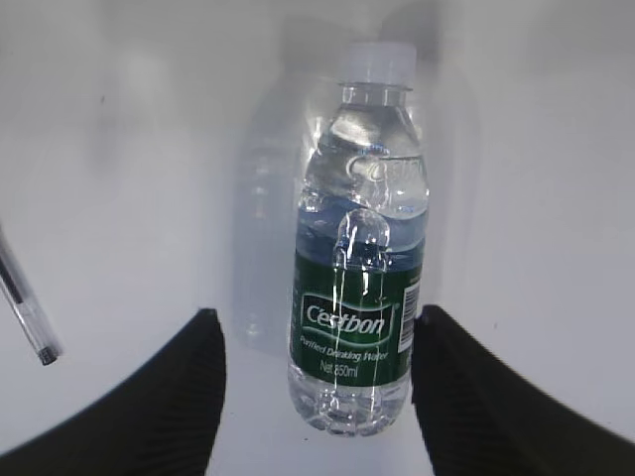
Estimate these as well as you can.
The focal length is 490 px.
Q: Distance of the spot at pixel (489, 311) from the lens?
A: Looks like 26.4 cm.
Q: If I drew a straight line from the spot at pixel (489, 311) to the spot at pixel (214, 301), how long would it be?
A: It comes to 15.2 cm.
Q: Depth estimate for the spot at pixel (428, 385), please.
A: About 10.5 cm from the camera.
Q: Estimate, in the real 3D scene, the distance from the spot at pixel (581, 270) to the spot at pixel (106, 368).
A: About 27.3 cm, straight-line.
